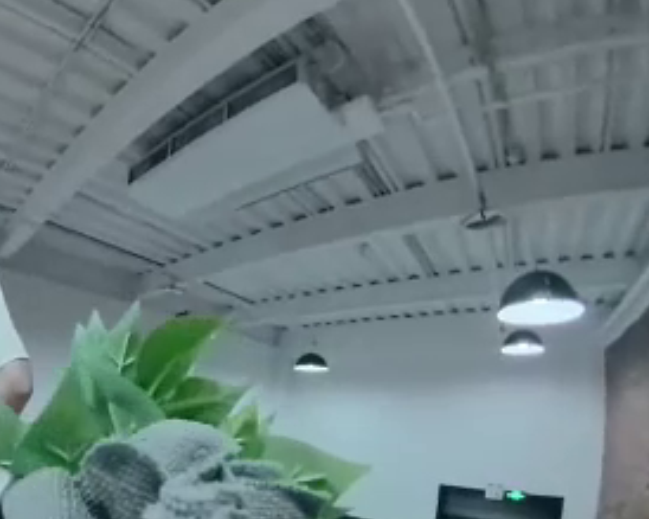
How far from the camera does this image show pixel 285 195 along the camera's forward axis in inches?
122.95

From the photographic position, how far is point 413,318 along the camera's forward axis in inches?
242.91

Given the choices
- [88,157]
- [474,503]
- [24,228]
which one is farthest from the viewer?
[474,503]

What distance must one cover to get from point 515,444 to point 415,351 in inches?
80.61

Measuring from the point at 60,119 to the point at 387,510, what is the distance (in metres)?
6.576

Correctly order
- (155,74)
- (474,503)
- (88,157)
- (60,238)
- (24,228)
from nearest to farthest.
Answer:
(155,74), (88,157), (24,228), (60,238), (474,503)

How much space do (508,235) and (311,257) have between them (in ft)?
6.652

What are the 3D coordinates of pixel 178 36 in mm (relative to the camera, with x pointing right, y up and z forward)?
(-612, 1136, 1649)

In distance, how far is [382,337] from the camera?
626.9 cm

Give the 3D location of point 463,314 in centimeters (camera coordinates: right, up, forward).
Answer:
(219.7, -76.5, 589.2)

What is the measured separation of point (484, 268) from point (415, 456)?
3041mm

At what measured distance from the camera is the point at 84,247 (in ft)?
11.632

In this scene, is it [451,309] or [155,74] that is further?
[451,309]

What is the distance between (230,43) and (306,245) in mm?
2024

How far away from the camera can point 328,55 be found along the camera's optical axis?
1.823 meters

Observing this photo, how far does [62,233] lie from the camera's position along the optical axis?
3205 mm

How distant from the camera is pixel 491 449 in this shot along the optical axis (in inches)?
196.22

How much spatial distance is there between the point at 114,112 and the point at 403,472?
235.63 inches

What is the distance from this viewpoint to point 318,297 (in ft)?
17.626

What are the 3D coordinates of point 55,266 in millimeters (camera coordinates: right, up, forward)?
(-3034, 95, 3441)

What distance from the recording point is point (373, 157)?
272.2cm

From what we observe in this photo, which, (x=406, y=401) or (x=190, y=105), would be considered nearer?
(x=190, y=105)
